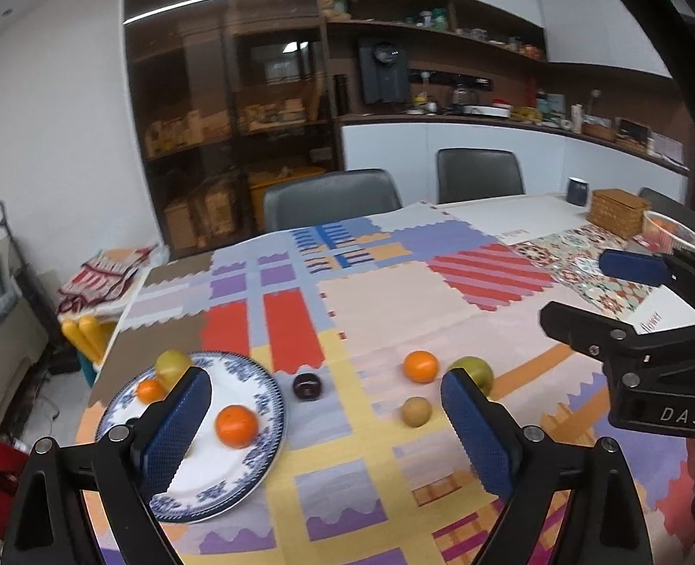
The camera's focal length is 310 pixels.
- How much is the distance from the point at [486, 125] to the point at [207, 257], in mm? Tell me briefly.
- Around 1409 millimetres, point to point.
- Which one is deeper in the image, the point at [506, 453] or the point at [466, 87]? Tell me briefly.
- The farther one is the point at [466, 87].
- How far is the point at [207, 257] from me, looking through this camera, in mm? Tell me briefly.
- I'd say 632 millimetres.
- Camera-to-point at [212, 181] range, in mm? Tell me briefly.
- Close to 1203 millimetres.
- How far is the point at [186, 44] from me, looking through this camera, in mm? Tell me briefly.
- Somewhere near 834 millimetres.
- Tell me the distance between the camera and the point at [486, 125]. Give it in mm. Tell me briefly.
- Looks like 1279 millimetres.
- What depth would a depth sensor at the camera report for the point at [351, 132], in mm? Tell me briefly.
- That's 1124 millimetres.
